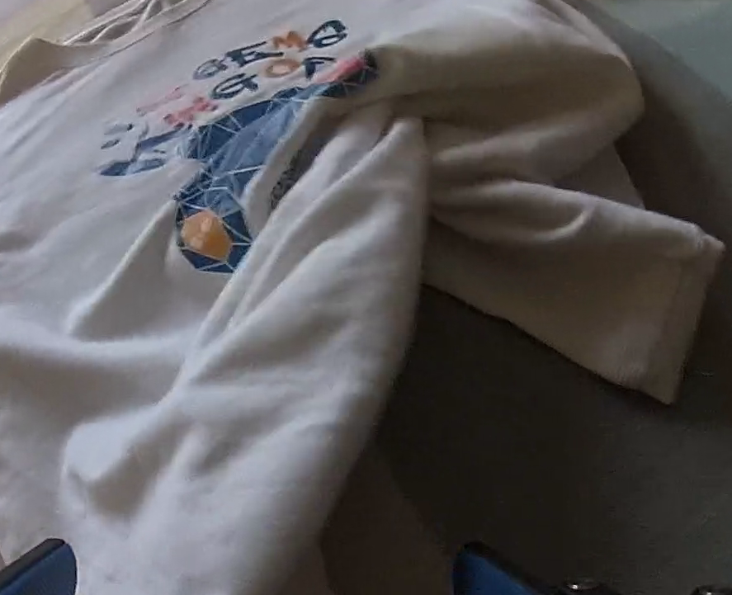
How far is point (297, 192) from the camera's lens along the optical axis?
19.5 cm

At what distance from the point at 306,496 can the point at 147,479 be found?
0.05 metres

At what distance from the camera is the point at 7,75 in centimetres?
36.2

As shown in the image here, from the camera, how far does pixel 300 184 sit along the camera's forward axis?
0.20m

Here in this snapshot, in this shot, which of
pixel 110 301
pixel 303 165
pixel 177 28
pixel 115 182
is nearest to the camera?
pixel 303 165

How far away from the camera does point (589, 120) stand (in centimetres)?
20.3

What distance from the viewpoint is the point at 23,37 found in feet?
1.34

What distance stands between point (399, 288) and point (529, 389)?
5.9 cm

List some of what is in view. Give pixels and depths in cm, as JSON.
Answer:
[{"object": "white long-sleeved shirt", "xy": [125, 276], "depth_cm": 23.8}]

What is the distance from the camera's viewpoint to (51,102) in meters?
0.34

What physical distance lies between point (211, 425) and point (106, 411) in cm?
7.3

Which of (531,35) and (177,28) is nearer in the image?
(531,35)

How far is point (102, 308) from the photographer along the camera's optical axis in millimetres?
235

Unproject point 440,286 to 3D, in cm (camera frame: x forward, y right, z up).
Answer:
(21.5, 2.6, 0.4)

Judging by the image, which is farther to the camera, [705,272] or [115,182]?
[115,182]

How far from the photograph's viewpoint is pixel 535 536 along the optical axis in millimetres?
170

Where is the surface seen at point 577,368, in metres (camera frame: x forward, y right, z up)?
(0.198, 0.072, -0.022)

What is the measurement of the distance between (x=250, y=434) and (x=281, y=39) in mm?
250
